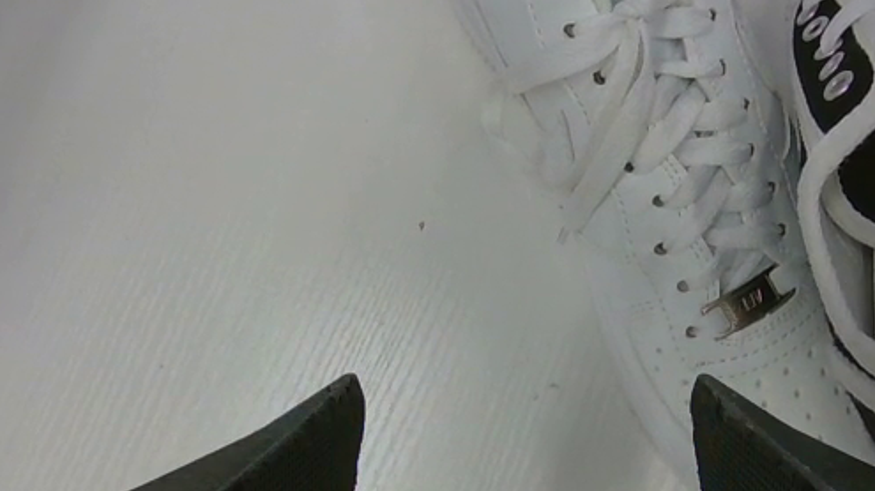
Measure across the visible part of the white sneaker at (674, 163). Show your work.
Real size ≈ 7.1 cm
Edges: (562, 197), (786, 131)
Size in pixels = √((786 - 562)² + (197 - 131)²) = 234 px
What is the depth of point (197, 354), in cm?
27.6
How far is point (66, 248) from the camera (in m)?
0.285
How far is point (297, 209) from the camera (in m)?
0.283
